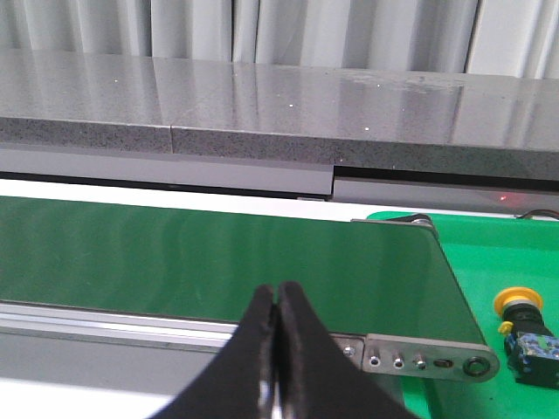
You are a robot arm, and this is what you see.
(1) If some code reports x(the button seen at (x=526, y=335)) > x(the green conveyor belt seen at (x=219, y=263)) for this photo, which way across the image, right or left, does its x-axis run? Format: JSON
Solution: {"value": "right"}
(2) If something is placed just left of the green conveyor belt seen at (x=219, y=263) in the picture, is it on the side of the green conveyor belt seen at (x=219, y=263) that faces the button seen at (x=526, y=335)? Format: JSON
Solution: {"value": "no"}
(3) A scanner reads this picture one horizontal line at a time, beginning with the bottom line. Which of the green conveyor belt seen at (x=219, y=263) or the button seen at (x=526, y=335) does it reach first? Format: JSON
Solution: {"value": "the button"}
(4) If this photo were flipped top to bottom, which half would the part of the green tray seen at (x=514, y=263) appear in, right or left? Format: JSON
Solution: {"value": "right"}
